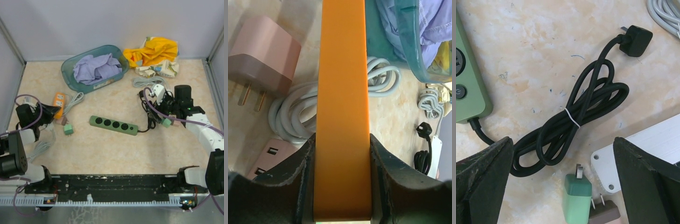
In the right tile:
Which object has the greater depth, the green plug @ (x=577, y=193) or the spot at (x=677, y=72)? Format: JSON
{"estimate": "spot at (x=677, y=72)"}

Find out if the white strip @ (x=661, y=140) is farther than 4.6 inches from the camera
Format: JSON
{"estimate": true}

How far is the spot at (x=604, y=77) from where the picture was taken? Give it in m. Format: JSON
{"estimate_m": 0.244}

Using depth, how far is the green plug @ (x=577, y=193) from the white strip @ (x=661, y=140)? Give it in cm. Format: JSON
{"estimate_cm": 11.6}

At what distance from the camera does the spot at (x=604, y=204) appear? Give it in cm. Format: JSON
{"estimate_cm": 24.8}

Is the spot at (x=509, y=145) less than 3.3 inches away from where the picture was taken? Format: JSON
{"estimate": false}

